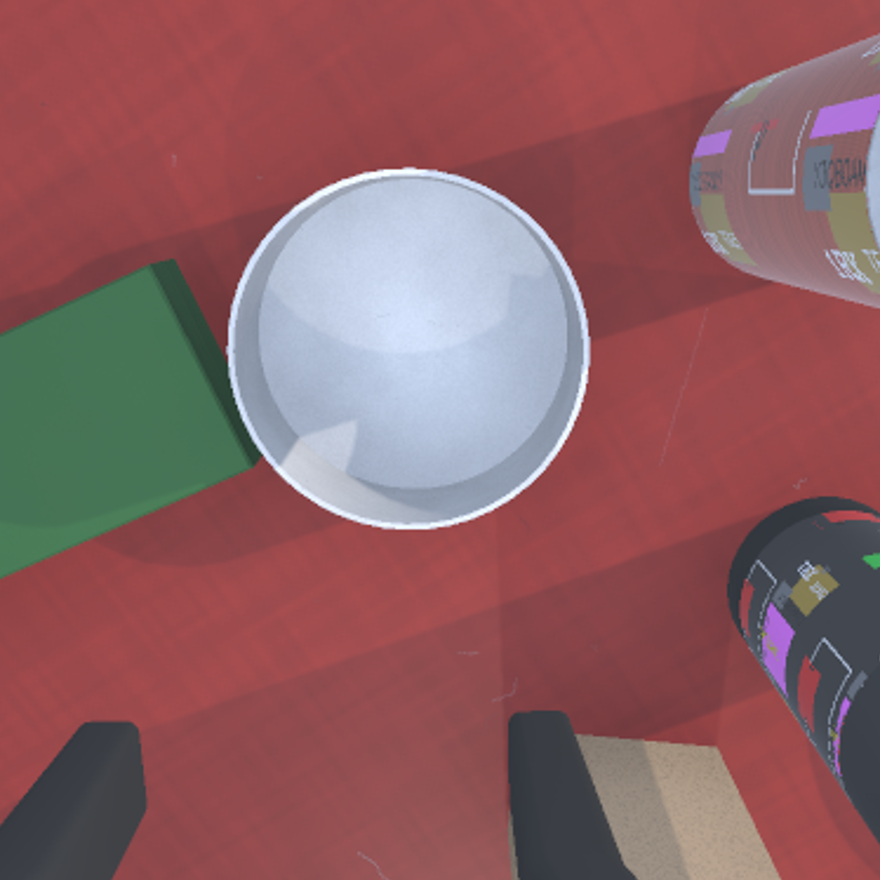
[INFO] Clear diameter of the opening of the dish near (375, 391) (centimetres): 8.7
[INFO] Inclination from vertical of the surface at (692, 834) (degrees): 0
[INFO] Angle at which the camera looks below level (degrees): 77
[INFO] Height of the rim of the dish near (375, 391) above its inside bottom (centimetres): 3.3
